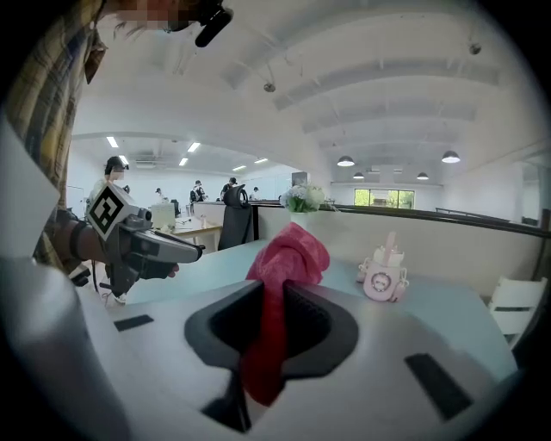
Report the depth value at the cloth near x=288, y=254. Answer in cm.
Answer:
10.9 centimeters
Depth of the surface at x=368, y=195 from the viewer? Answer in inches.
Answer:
191.5 inches
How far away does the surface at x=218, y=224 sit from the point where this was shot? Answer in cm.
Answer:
143.6 centimeters
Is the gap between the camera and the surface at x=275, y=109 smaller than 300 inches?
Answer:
yep
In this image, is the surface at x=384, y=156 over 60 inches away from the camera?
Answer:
yep
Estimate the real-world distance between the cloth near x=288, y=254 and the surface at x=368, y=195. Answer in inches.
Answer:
248.7 inches
